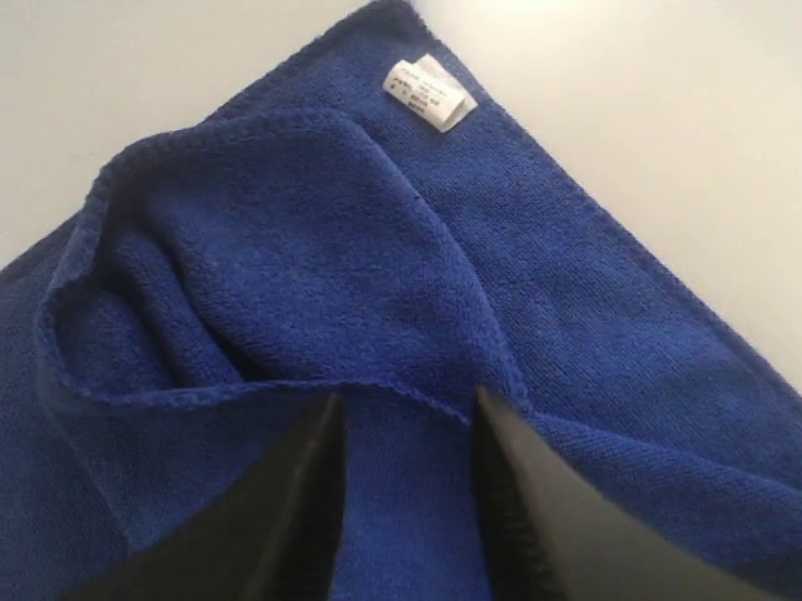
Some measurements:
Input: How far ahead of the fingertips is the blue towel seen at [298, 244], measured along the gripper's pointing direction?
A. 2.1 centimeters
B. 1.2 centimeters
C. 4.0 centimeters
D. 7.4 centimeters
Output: D
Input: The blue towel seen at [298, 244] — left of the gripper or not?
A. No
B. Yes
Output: B
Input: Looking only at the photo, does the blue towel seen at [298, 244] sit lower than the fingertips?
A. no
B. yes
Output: A
